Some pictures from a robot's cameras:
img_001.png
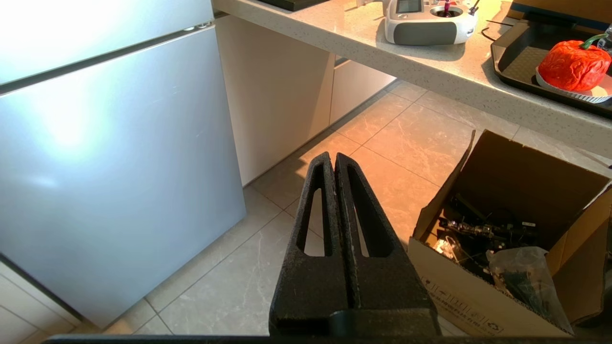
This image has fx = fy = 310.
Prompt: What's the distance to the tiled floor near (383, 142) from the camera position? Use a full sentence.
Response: The tiled floor near (383, 142) lies at roughly 60.6 in from the camera.

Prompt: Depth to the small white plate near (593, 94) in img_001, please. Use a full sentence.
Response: The distance between the lens and the small white plate near (593, 94) in img_001 is 16.3 in.

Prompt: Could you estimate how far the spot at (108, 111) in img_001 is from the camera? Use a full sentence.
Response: From where the picture was taken, the spot at (108, 111) in img_001 is about 25.3 in away.

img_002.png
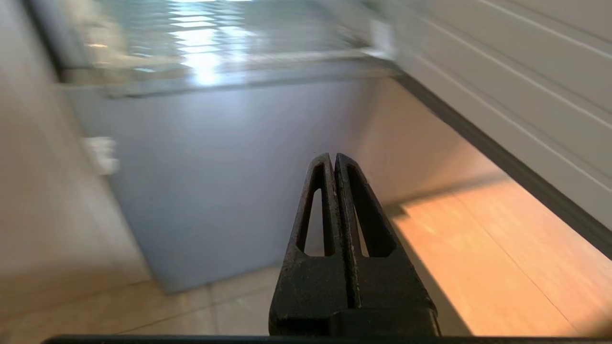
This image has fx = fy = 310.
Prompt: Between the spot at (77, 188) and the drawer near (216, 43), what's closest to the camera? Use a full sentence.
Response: Out of the spot at (77, 188) and the drawer near (216, 43), closest to the camera is the drawer near (216, 43).

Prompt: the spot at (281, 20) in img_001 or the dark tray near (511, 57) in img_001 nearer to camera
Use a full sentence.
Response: Comparing the spot at (281, 20) in img_001 with the dark tray near (511, 57) in img_001, the nearer to the camera is the dark tray near (511, 57) in img_001.

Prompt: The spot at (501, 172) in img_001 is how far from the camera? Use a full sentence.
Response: The spot at (501, 172) in img_001 appears at a camera distance of 40.6 in.

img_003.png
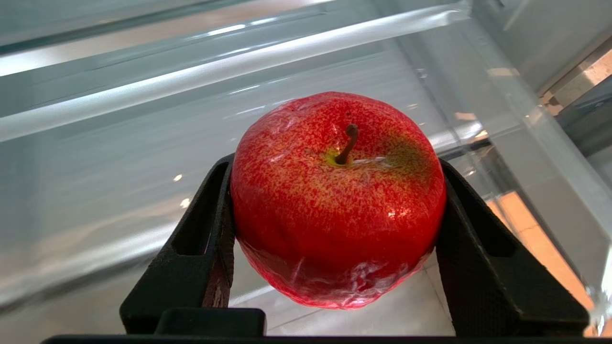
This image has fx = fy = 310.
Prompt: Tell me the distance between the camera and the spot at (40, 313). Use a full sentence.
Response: The spot at (40, 313) has a depth from the camera of 9.7 in.

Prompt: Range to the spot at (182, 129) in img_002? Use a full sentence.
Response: Seen from the camera, the spot at (182, 129) in img_002 lies at a depth of 22.8 in.

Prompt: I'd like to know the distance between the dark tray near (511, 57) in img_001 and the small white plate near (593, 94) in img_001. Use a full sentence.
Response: The Euclidean distance from the dark tray near (511, 57) in img_001 to the small white plate near (593, 94) in img_001 measures 5.1 in.

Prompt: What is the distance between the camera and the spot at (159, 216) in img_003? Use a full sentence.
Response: The estimated depth of the spot at (159, 216) in img_003 from the camera is 9.4 in.

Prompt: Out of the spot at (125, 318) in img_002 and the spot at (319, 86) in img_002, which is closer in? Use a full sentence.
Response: Of the two, the spot at (125, 318) in img_002 and the spot at (319, 86) in img_002, the one nearest the camera is the spot at (319, 86) in img_002.

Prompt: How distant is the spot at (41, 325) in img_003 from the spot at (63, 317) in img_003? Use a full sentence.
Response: The 3D distance between the spot at (63, 317) in img_003 and the spot at (41, 325) in img_003 comes to 0.7 in.

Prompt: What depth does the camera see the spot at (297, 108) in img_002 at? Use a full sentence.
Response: The z-distance from the camera to the spot at (297, 108) in img_002 is 25.3 in.

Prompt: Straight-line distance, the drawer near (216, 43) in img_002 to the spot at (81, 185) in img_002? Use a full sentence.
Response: Measured point to point, the drawer near (216, 43) in img_002 and the spot at (81, 185) in img_002 are 17.6 in apart.

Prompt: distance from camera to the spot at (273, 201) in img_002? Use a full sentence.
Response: From where the picture was taken, the spot at (273, 201) in img_002 is about 32.5 in away.

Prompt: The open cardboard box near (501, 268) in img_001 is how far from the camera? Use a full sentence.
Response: In camera coordinates, the open cardboard box near (501, 268) in img_001 has a depth of 32.2 in.

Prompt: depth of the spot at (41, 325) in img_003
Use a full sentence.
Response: The spot at (41, 325) in img_003 sits 9.8 in from the camera.

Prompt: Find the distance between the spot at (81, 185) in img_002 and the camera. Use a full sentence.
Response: The depth at the spot at (81, 185) in img_002 is 26.8 in.

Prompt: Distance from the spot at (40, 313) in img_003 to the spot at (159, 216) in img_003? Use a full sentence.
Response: The real-world distance between the spot at (159, 216) in img_003 and the spot at (40, 313) in img_003 is approximately 5.1 in.

